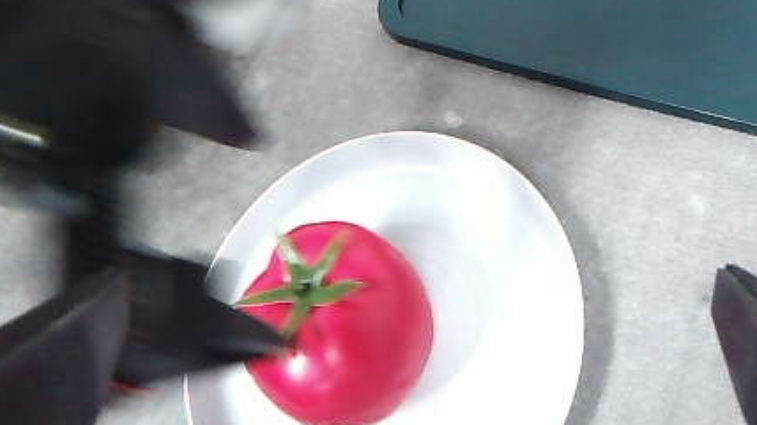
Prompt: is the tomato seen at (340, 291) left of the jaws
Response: yes

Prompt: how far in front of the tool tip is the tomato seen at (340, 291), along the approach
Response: 14.9 centimeters from the fingertips.

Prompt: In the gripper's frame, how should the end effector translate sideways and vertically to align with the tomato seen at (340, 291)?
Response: Move 3.0 centimeters to the left and 10.2 centimeters down.

